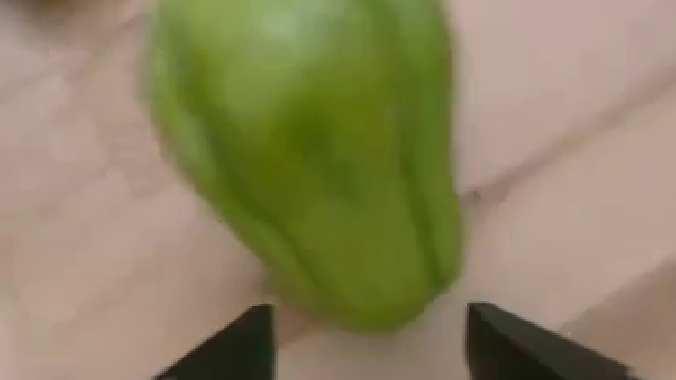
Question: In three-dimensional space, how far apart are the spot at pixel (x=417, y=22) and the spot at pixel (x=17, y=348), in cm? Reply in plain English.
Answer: The segment joining the spot at pixel (x=417, y=22) and the spot at pixel (x=17, y=348) has a length of 14.3 centimeters.

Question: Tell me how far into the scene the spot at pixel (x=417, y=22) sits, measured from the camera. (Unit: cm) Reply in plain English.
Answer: The spot at pixel (x=417, y=22) lies at roughly 12.1 centimeters from the camera.

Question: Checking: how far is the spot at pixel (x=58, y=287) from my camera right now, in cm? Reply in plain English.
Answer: Along the camera's viewing axis, the spot at pixel (x=58, y=287) is 16.5 centimeters out.

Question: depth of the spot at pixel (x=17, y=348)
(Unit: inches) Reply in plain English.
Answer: The camera is separated from the spot at pixel (x=17, y=348) by 6.5 inches.

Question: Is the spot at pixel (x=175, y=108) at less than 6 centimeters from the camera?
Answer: no

